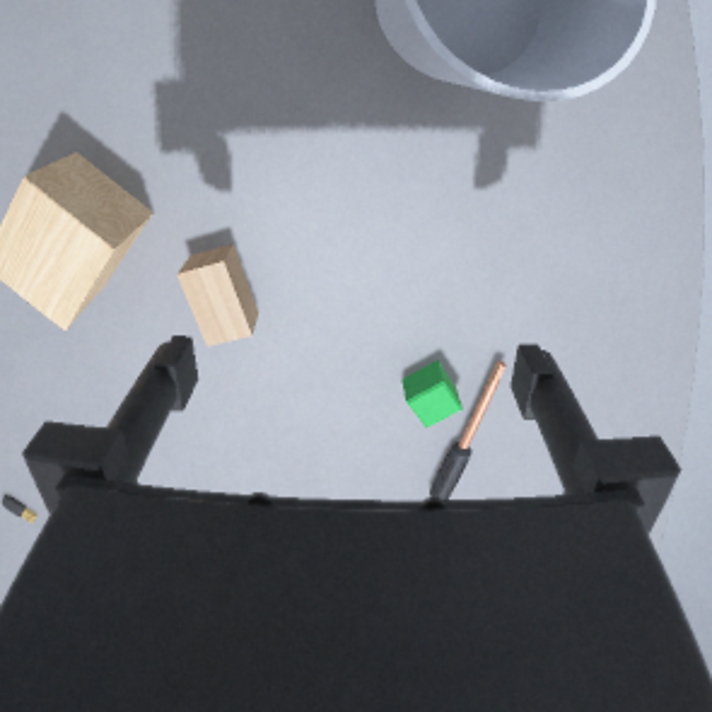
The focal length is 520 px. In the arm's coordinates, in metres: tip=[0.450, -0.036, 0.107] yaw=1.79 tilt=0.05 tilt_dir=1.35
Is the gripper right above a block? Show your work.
Block: at (218, 295)
Going straight down, the gripper lands at: (349, 249)
Gap right in the picture ≈ -0.064 m
Gap up in the picture ≈ -0.015 m
Picture right, in the arm's axes = (cos(yaw), sin(yaw)) = (cos(1.79), sin(1.79)) = (-0.217, 0.976)
Picture up, in the arm's axes = (-sin(yaw), cos(yaw)) = (-0.976, -0.217)
Move = gap right × picture right + gap up × picture up = -0.064 × (-0.217, 0.976) + (-0.015) × (-0.976, -0.217) = (0.029, -0.059) m
Target = tip + move = (0.450, -0.036) + (0.029, -0.059) = (0.479, -0.095) m
Distance to move = √(0.029² + (-0.059)²) = 0.066 m
Lined up (within 0.02 m)? 0.066 ≥ 0.02, so no
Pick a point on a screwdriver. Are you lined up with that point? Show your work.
Screwdriver: at (462, 447)
Going straight down, the gripper lands at: (349, 249)
Gap right in the picture ≈ 0.070 m
Gap up in the picture ≈ -0.125 m
Picture right, in the arm's axes = (cos(yaw), sin(yaw)) = (cos(1.79), sin(1.79)) = (-0.217, 0.976)
Picture up, in the arm's axes = (-sin(yaw), cos(yaw)) = (-0.976, -0.217)
Move = gap right × picture right + gap up × picture up = 0.070 × (-0.217, 0.976) + (-0.125) × (-0.976, -0.217) = (0.107, 0.095) m
Target = tip + move = (0.450, -0.036) + (0.107, 0.095) = (0.557, 0.059) m
Distance to move = √(0.107² + 0.095²) = 0.143 m
Lined up (within 0.02 m)? 0.143 ≥ 0.02, so no
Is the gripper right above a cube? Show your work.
Cube: at (430, 394)
Going straight down, the gripper lands at: (349, 249)
Gap right in the picture ≈ 0.044 m
Gap up in the picture ≈ -0.073 m
Picture right, in the arm's axes = (cos(yaw), sin(yaw)) = (cos(1.79), sin(1.79)) = (-0.217, 0.976)
Picture up, in the arm's axes = (-sin(yaw), cos(yaw)) = (-0.976, -0.217)
Move = gap right × picture right + gap up × picture up = 0.044 × (-0.217, 0.976) + (-0.073) × (-0.976, -0.217) = (0.062, 0.059) m
Target = tip + move = (0.450, -0.036) + (0.062, 0.059) = (0.512, 0.023) m
Distance to move = √(0.062² + 0.059²) = 0.086 m
Lined up (within 0.02 m)? 0.086 ≥ 0.02, so no
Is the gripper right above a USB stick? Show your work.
USB stick: at (18, 508)
Going straight down, the gripper lands at: (349, 249)
Gap right in the picture ≈ -0.272 m
Gap up in the picture ≈ -0.212 m
Picture right, in the arm's axes = (cos(yaw), sin(yaw)) = (cos(1.79), sin(1.79)) = (-0.217, 0.976)
Picture up, in the arm's axes = (-sin(yaw), cos(yaw)) = (-0.976, -0.217)
Move = gap right × picture right + gap up × picture up = -0.272 × (-0.217, 0.976) + (-0.212) × (-0.976, -0.217) = (0.266, -0.219) m
Target = tip + move = (0.450, -0.036) + (0.266, -0.219) = (0.716, -0.255) m
Distance to move = √(0.266² + (-0.219)²) = 0.345 m
Lined up (within 0.02 m)? 0.345 ≥ 0.02, so no
